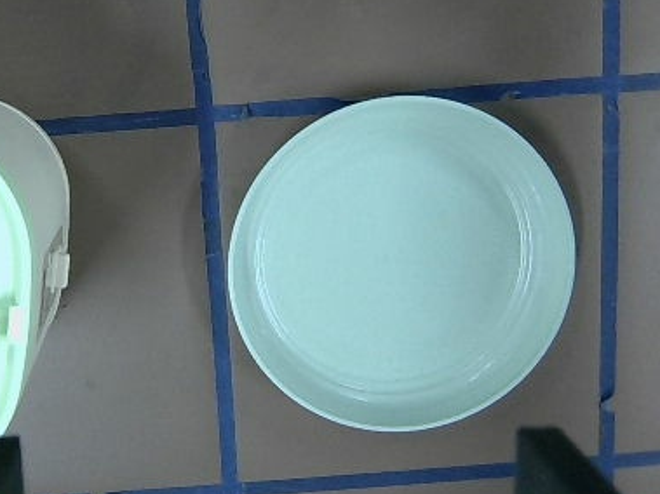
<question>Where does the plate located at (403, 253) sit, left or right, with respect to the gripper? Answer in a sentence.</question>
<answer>The side of the gripper that the plate located at (403, 253) is on is the right.</answer>
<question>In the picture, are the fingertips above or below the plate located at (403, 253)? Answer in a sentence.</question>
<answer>The fingertips appear below the plate located at (403, 253) in the picture.</answer>
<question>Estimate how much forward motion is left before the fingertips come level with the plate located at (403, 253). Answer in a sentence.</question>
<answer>The approach-axis offset between the TCP and the plate located at (403, 253) is 32.1 cm.</answer>
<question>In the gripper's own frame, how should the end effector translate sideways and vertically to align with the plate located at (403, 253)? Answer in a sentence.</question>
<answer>The sideways and vertical offset from the gripper's axis to the plate located at (403, 253) is 10.6 cm right and 3.0 cm down.</answer>
